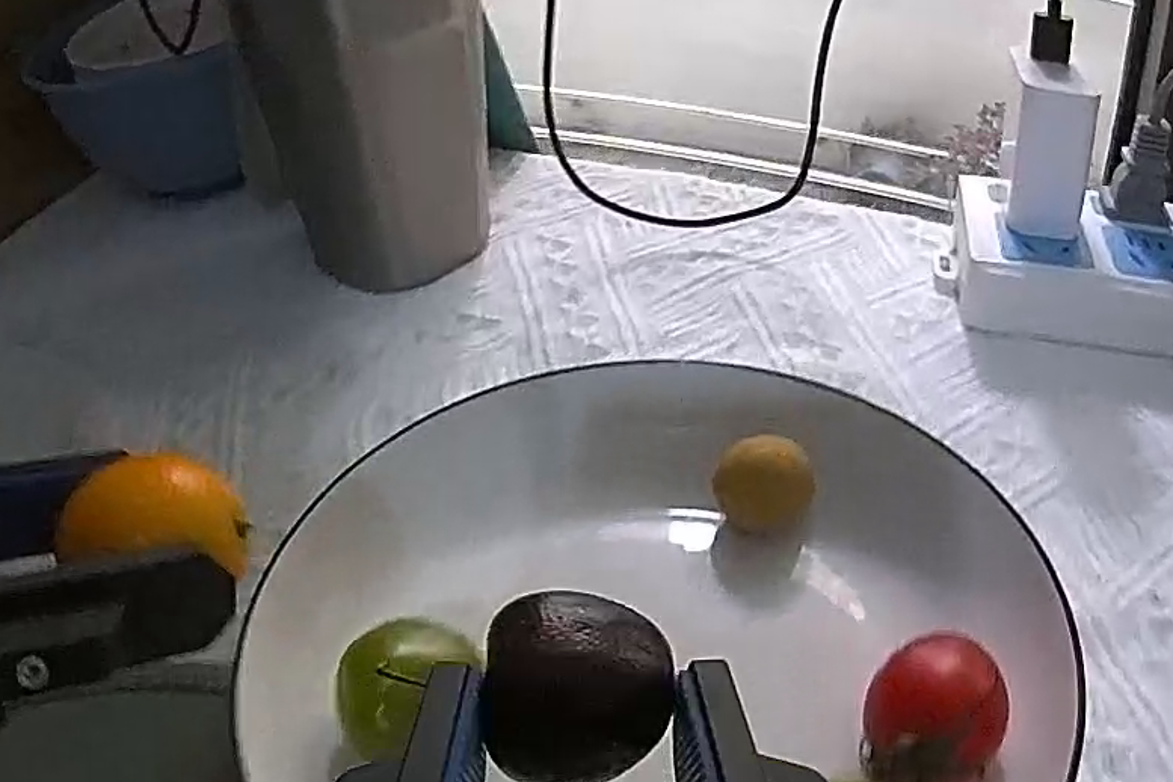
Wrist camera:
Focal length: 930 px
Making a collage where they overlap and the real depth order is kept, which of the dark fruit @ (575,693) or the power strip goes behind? The power strip
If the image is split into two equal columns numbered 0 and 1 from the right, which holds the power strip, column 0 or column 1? Column 0
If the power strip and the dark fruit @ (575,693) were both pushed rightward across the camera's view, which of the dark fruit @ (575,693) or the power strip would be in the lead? The power strip
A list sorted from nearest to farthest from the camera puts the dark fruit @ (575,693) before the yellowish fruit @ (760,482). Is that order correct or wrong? Correct
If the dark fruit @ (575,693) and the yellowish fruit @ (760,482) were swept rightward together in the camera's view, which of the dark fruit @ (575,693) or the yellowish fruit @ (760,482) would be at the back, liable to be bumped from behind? The dark fruit
